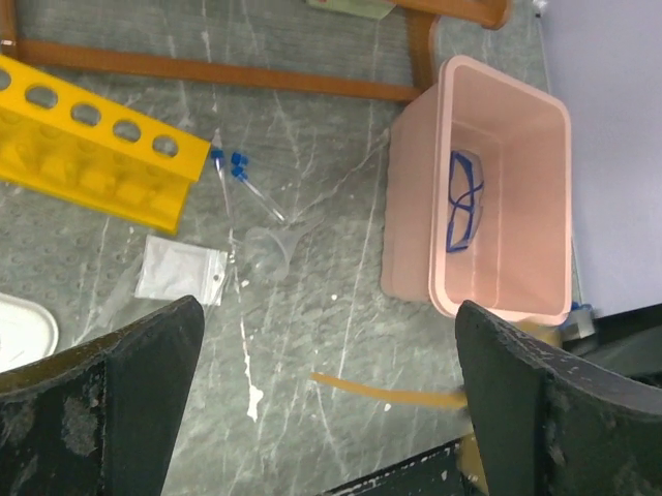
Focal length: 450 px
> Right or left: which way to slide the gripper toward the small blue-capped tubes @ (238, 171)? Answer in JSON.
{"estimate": "left"}
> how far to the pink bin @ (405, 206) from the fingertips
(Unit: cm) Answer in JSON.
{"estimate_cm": 39.8}
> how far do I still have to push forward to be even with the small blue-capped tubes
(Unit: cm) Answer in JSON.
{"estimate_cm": 30.3}
